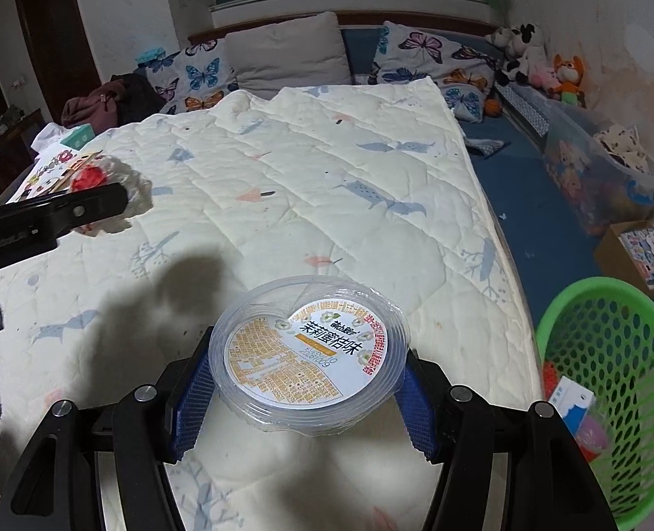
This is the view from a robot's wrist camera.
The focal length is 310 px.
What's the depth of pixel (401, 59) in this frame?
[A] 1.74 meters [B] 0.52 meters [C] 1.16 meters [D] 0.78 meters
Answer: C
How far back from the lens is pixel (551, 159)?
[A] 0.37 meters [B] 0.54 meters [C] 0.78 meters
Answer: C
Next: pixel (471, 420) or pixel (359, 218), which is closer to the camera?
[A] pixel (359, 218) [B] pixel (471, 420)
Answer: B
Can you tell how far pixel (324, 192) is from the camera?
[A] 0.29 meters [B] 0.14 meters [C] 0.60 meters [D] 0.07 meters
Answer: A
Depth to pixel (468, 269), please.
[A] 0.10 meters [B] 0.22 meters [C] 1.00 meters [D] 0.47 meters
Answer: B
